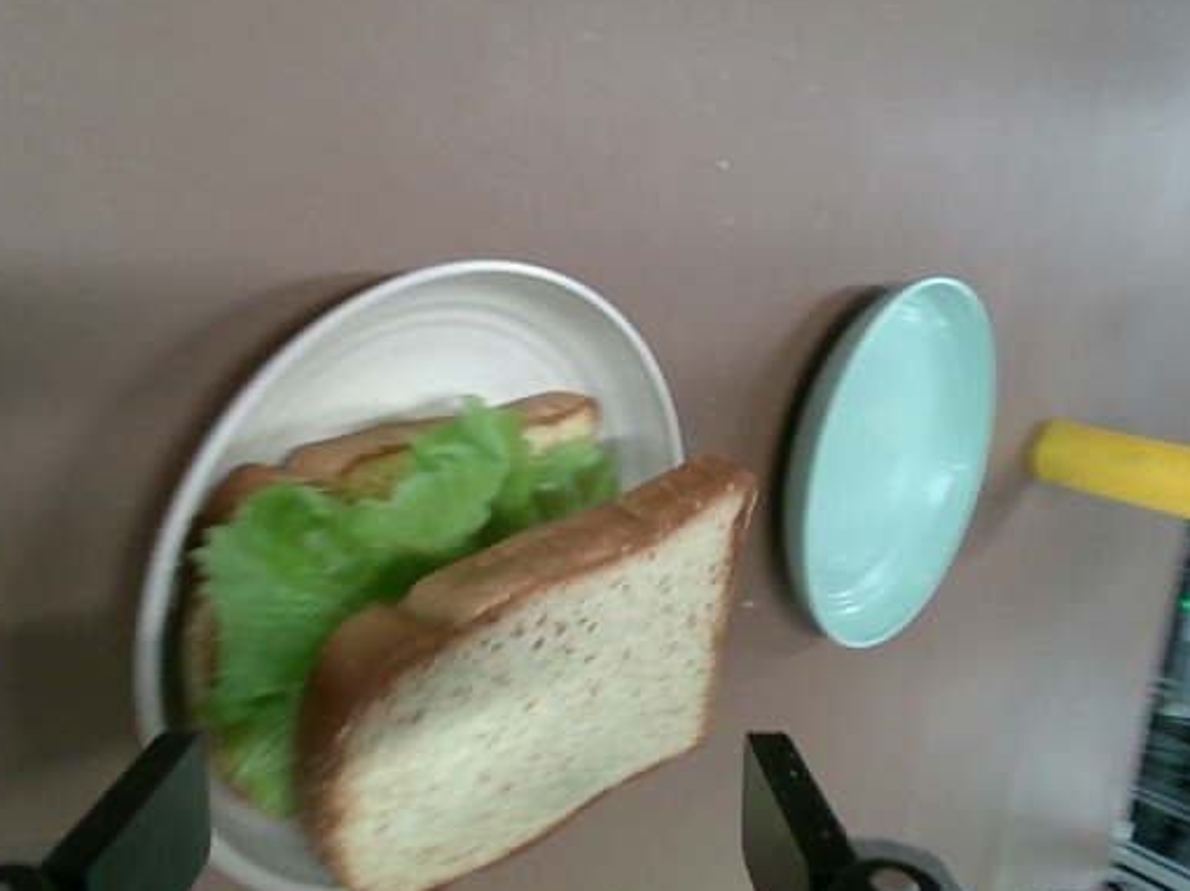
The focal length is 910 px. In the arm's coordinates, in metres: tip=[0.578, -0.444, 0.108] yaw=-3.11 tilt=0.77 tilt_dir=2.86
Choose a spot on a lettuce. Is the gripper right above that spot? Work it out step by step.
Lettuce: at (302, 560)
Spot straight below the gripper: (261, 586)
Offset right in the picture: about 0.011 m
Offset up in the picture: about 0.005 m
Picture right, in the arm's axes = (cos(yaw), sin(yaw)) = (cos(-3.11), sin(-3.11)) = (-1.000, -0.032)
Picture up, in the arm's axes = (-sin(yaw), cos(yaw)) = (0.032, -1.000)
Move = offset right * picture right + offset up * picture up = 0.011 * (-1.000, -0.032) + 0.005 * (0.032, -1.000) = (-0.011, -0.005) m
New position = tip + move = (0.578, -0.444) + (-0.011, -0.005) = (0.567, -0.449) m
Distance to move = sqrt((-0.011)^2 + (-0.005)^2) = 0.012 m
Lined up (within 0.02 m)? 0.012 < 0.02, so yes
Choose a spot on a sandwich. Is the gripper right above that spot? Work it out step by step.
Sandwich: at (447, 637)
Spot straight below the gripper: (261, 586)
Offset right in the picture: about 0.029 m
Offset up in the picture: about -0.010 m
Picture right, in the arm's axes = (cos(yaw), sin(yaw)) = (cos(-3.11), sin(-3.11)) = (-1.000, -0.032)
Picture up, in the arm's axes = (-sin(yaw), cos(yaw)) = (0.032, -1.000)
Move = offset right * picture right + offset up * picture up = 0.029 * (-1.000, -0.032) + (-0.010) * (0.032, -1.000) = (-0.029, 0.009) m
New position = tip + move = (0.578, -0.444) + (-0.029, 0.009) = (0.549, -0.435) m
Distance to move = sqrt((-0.029)^2 + 0.009^2) = 0.030 m
Lined up (within 0.02 m)? 0.030 >= 0.02, so no
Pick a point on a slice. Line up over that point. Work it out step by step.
Slice: at (541, 672)
Spot straight below the gripper: (261, 586)
Offset right in the picture: about 0.059 m
Offset up in the picture: about -0.034 m
Picture right, in the arm's axes = (cos(yaw), sin(yaw)) = (cos(-3.11), sin(-3.11)) = (-1.000, -0.032)
Picture up, in the arm's axes = (-sin(yaw), cos(yaw)) = (0.032, -1.000)
Move = offset right * picture right + offset up * picture up = 0.059 * (-1.000, -0.032) + (-0.034) * (0.032, -1.000) = (-0.060, 0.032) m
New position = tip + move = (0.578, -0.444) + (-0.060, 0.032) = (0.518, -0.412) m
Distance to move = sqrt((-0.060)^2 + 0.032^2) = 0.068 m
Lined up already (within 0.02 m)? 0.068 >= 0.02, so no
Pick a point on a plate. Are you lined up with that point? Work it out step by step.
Plate: at (898, 408)
Spot straight below the gripper: (261, 586)
Offset right in the picture: about 0.383 m
Offset up in the picture: about -0.044 m, ignoring height (the point only appears above the landing spot because of the viewpoint)
Picture right, in the arm's axes = (cos(yaw), sin(yaw)) = (cos(-3.11), sin(-3.11)) = (-1.000, -0.032)
Picture up, in the arm's axes = (-sin(yaw), cos(yaw)) = (0.032, -1.000)
Move = offset right * picture right + offset up * picture up = 0.383 * (-1.000, -0.032) + (-0.044) * (0.032, -1.000) = (-0.384, 0.032) m
New position = tip + move = (0.578, -0.444) + (-0.384, 0.032) = (0.194, -0.412) m
Distance to move = sqrt((-0.384)^2 + 0.032^2) = 0.385 m
Lined up (within 0.02 m)? 0.385 >= 0.02, so no
